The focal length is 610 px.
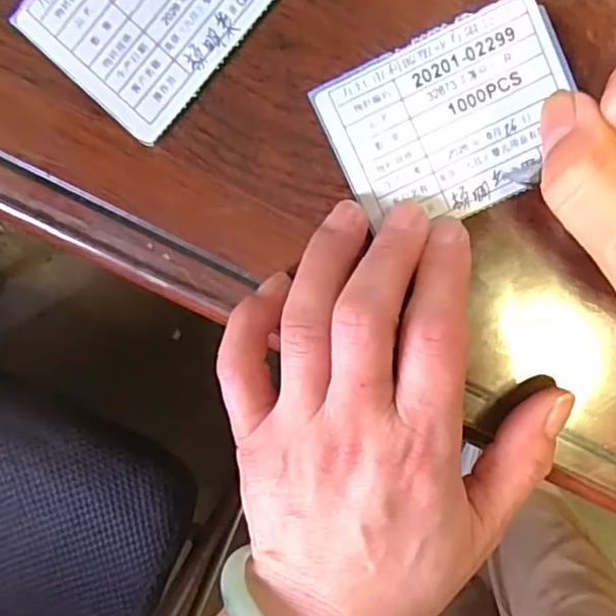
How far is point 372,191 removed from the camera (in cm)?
21.7

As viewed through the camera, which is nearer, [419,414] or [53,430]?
[419,414]

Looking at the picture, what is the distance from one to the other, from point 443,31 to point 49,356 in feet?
3.408

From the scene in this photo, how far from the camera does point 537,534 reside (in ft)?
2.294

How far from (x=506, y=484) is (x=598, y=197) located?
104 millimetres

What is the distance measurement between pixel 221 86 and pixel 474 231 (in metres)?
0.104

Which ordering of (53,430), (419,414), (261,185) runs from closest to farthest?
(419,414), (261,185), (53,430)

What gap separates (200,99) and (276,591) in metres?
0.174

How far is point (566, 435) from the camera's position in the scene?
0.221m

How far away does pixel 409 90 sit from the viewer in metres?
0.211

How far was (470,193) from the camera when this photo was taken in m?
0.213

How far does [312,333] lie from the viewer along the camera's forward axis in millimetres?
194

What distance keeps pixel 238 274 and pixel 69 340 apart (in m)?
0.974

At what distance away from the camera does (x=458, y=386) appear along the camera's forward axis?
19.0 centimetres

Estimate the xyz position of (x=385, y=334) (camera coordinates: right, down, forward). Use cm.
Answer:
(2.5, 0.8, 18.6)

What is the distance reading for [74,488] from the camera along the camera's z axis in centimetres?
59.9

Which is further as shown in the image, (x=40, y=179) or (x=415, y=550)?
(x=40, y=179)

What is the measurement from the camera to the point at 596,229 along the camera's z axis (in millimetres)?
159

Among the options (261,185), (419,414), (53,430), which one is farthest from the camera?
(53,430)

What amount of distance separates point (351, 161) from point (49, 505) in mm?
526

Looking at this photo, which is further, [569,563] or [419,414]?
[569,563]

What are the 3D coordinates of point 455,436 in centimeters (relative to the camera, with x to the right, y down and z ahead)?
(4.9, 4.2, 19.2)

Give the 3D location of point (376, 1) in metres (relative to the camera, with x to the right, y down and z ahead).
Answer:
(0.025, -0.105, 0.214)
